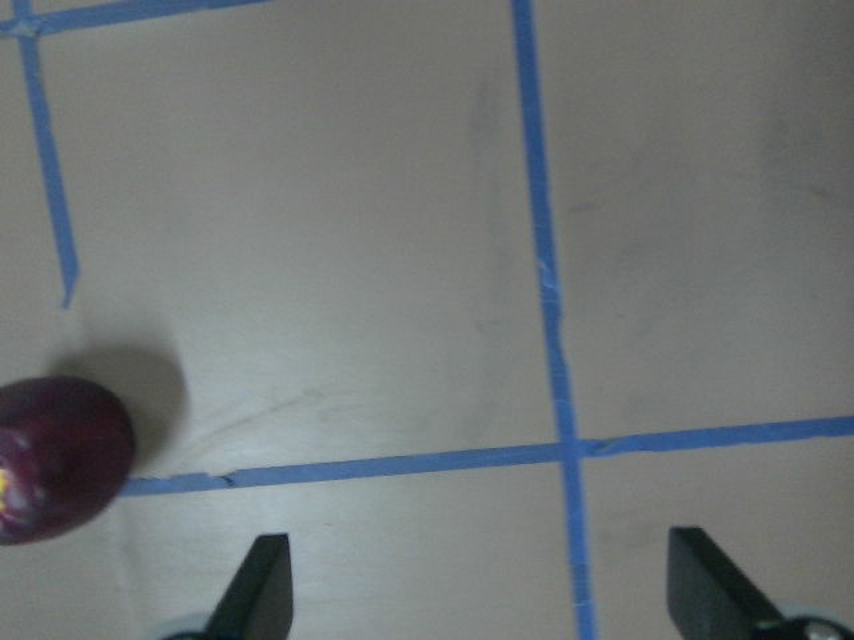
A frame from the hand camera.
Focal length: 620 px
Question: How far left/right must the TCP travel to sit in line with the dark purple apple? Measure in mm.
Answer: left by 183

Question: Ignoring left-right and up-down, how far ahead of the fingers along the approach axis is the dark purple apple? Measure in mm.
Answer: 130

